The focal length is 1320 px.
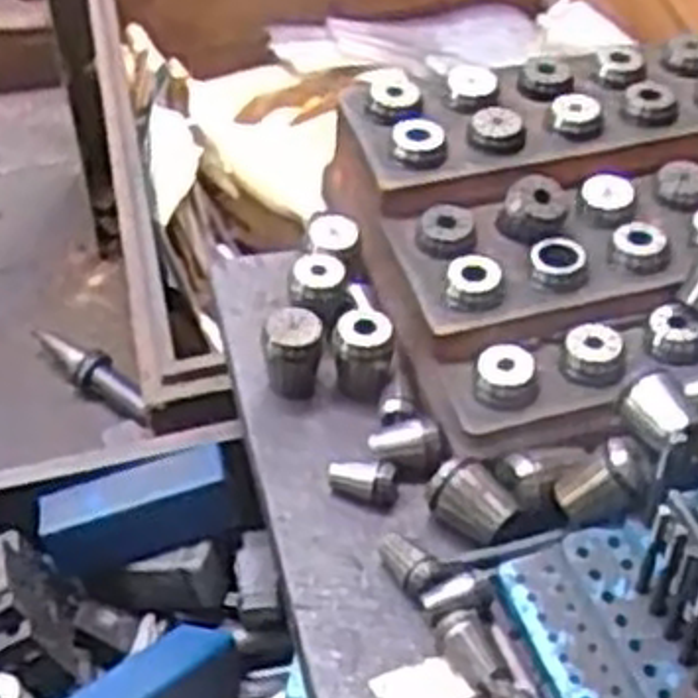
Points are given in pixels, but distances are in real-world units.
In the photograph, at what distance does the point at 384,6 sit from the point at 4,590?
1.131 m

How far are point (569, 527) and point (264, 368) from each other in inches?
7.30

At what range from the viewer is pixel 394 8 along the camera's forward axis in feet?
5.328

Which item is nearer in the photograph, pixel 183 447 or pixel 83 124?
pixel 183 447

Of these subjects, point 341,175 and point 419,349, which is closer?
point 419,349

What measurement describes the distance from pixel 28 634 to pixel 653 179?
402mm

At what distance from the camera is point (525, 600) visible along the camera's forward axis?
57.1 cm

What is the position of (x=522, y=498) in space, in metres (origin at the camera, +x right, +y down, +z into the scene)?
(0.080, 0.070, 0.607)

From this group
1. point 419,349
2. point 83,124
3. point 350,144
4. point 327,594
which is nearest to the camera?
point 327,594

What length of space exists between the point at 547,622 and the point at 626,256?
8.00 inches

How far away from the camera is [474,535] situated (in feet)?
1.977

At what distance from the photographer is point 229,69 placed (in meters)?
1.616

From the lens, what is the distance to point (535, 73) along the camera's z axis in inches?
29.43

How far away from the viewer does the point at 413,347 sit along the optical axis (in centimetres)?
66.4

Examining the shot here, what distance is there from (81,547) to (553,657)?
289 millimetres

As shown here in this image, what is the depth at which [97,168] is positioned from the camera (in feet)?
6.670

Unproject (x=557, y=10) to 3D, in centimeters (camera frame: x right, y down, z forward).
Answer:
(23.3, -37.6, 150.4)

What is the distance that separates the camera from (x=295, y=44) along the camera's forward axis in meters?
1.559

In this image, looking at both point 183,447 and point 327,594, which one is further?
point 183,447

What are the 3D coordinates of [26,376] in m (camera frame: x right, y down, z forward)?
(-0.428, 0.038, 1.756)

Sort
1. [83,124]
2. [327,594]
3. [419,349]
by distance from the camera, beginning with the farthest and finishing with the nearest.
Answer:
[83,124] > [419,349] > [327,594]

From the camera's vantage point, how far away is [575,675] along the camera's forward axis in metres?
0.545

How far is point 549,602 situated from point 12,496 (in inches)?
12.24
